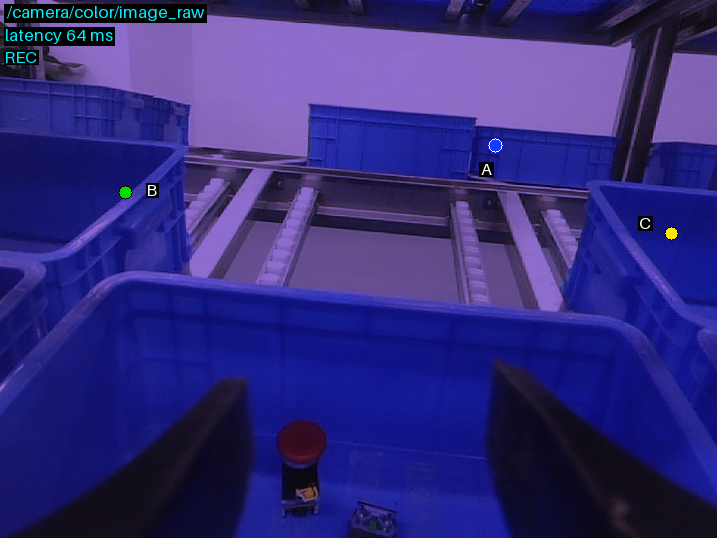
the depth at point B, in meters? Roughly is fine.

0.76 m

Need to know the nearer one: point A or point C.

point C

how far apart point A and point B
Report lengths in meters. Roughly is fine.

1.17 m

